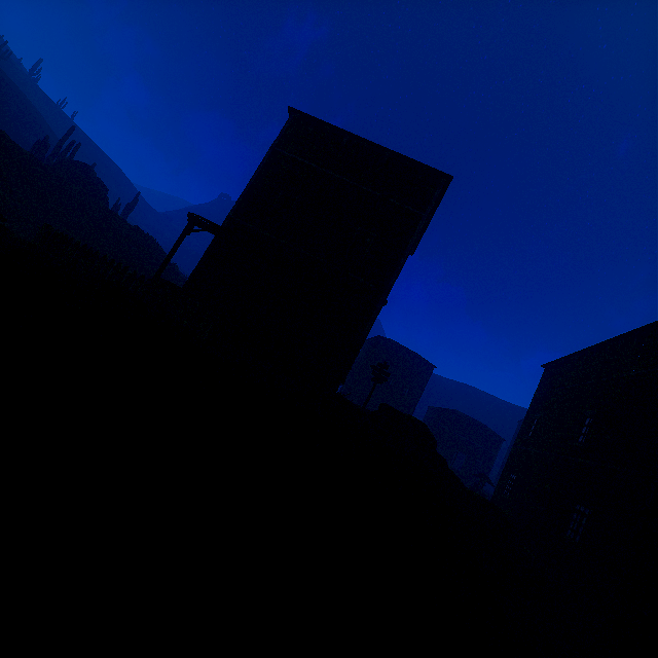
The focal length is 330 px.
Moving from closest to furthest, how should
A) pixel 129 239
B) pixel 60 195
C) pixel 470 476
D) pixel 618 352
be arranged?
pixel 618 352 → pixel 60 195 → pixel 129 239 → pixel 470 476

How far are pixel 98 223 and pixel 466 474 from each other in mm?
47070

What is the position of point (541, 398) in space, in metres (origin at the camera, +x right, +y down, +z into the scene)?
(13.93, 4.55, 21.59)

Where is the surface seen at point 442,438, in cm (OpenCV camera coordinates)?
(1454, 1401, 4209)

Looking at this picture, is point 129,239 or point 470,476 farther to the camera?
point 470,476

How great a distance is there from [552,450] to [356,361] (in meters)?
31.7

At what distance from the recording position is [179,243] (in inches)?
509

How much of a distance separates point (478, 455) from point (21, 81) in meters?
96.8

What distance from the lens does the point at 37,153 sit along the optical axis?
3272cm

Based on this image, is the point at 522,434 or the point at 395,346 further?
the point at 395,346

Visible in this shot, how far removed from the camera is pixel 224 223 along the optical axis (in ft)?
49.2

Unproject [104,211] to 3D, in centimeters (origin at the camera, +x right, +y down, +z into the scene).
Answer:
(-1962, -1028, 2873)

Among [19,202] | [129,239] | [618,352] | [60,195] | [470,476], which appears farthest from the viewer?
[470,476]

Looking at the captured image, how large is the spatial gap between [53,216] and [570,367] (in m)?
35.4

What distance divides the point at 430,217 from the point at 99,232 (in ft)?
82.4

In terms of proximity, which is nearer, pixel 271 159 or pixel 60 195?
pixel 271 159

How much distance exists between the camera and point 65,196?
25234 mm

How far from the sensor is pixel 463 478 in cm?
3881

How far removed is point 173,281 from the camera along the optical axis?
32.6m

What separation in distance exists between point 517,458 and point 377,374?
1033 cm

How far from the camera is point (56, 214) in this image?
2347cm

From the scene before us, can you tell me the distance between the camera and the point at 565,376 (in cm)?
1952

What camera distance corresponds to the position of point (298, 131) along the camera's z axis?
1579 cm
